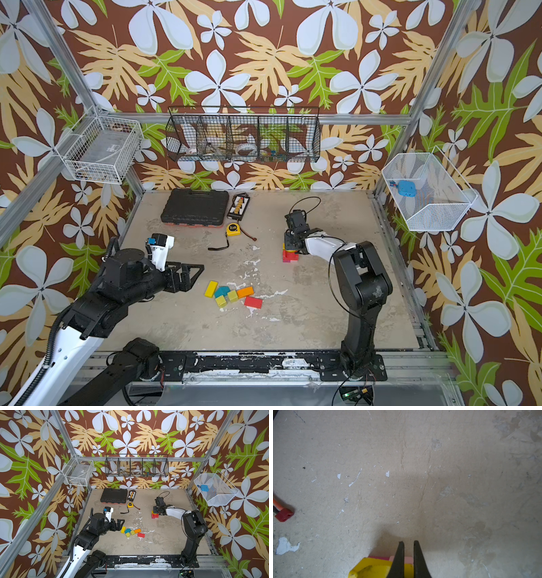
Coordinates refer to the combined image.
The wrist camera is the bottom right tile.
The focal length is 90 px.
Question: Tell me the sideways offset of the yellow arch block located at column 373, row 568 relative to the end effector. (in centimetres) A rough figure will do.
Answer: For the yellow arch block located at column 373, row 568: 3 centimetres to the left.

